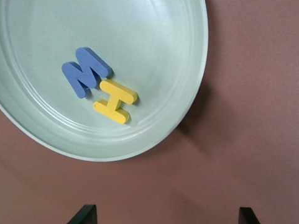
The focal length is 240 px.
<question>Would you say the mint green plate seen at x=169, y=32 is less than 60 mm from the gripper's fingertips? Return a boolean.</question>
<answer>false</answer>
